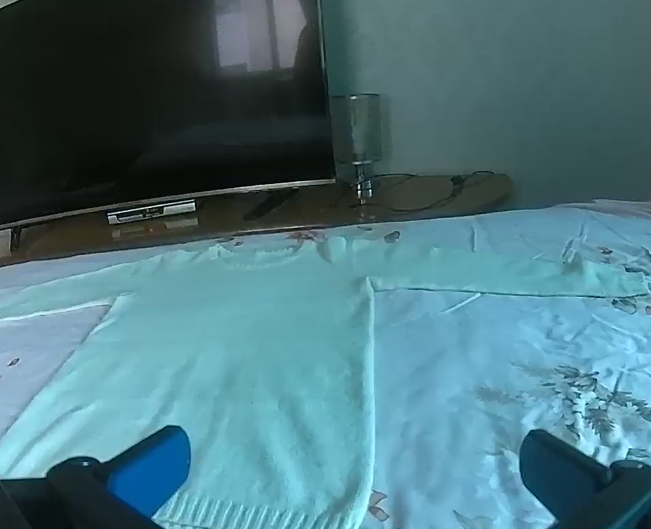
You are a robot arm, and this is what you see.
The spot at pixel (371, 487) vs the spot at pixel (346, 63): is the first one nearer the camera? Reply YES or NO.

YES.

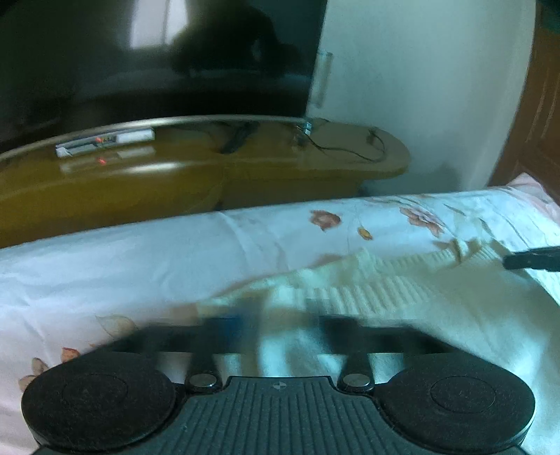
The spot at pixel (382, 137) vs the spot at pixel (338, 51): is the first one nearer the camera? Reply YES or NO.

NO.

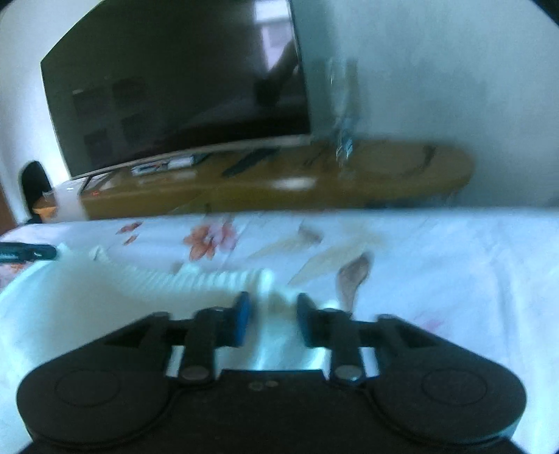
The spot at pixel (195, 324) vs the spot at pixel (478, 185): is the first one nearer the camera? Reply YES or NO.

YES.

